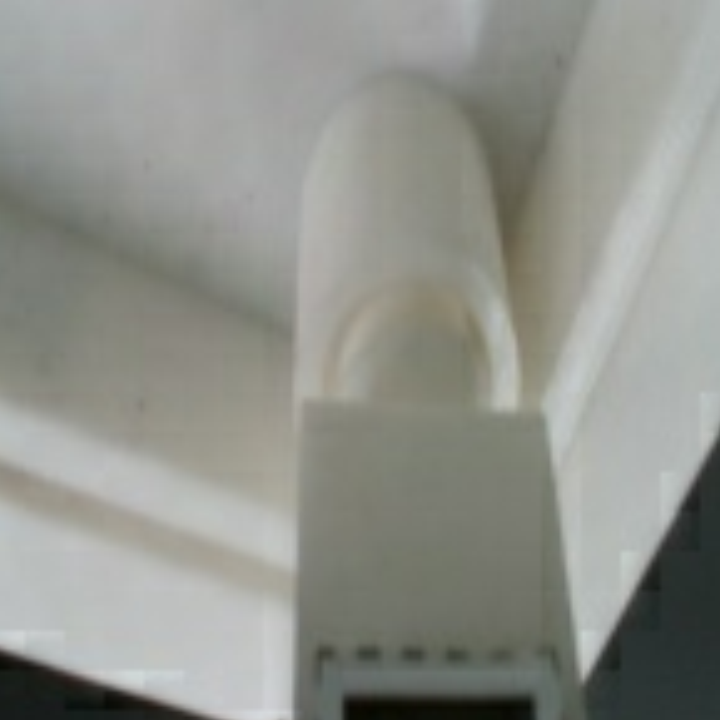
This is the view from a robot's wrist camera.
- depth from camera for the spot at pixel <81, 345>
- ~12 cm
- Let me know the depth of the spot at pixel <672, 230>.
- ~10 cm
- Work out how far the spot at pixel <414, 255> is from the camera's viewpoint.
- ~10 cm
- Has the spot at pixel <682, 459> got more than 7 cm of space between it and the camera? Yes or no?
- yes
